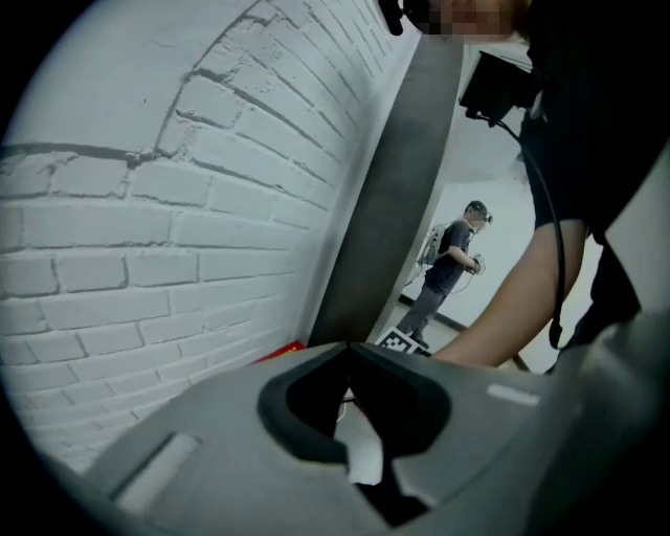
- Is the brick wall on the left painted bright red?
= No, it's white.
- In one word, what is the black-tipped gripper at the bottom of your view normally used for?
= Grasping
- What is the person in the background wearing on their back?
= A backpack
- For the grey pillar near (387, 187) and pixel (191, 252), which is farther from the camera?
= grey pillar near (387, 187)
